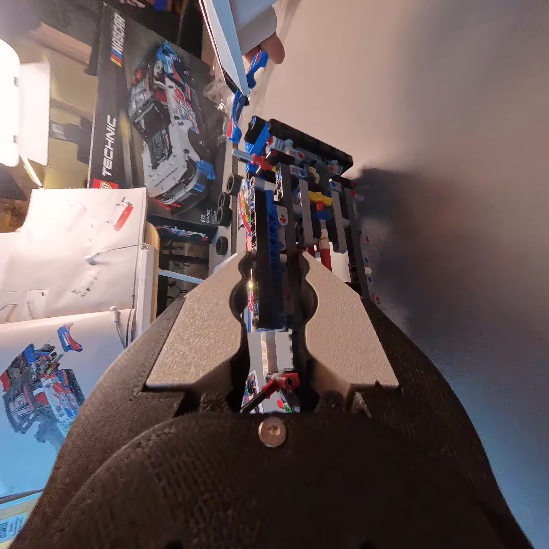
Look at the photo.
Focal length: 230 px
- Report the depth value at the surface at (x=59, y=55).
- Estimated at 98.1 inches.
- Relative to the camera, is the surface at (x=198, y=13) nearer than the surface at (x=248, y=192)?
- No.
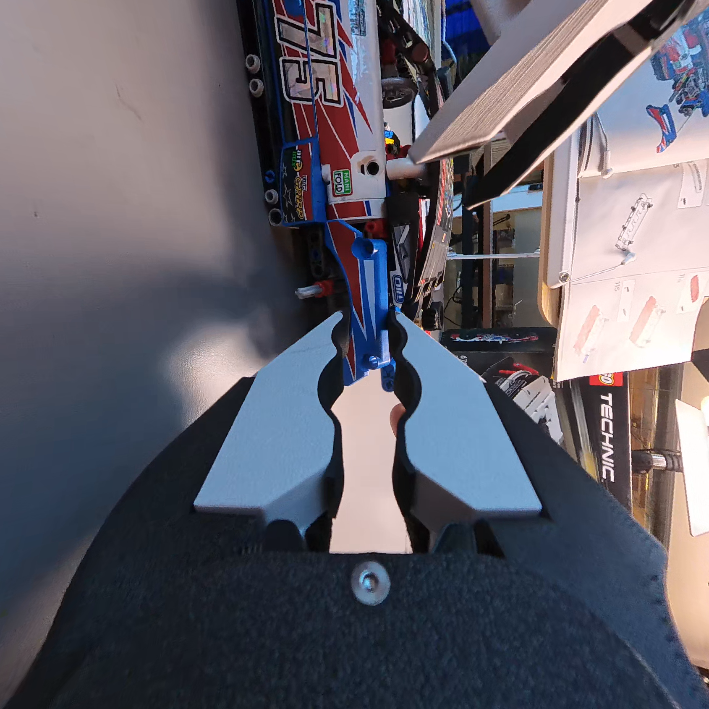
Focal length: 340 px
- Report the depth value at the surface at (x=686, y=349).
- Estimated at 17.2 inches.
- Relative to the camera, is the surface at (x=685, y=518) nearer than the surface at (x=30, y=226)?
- No.
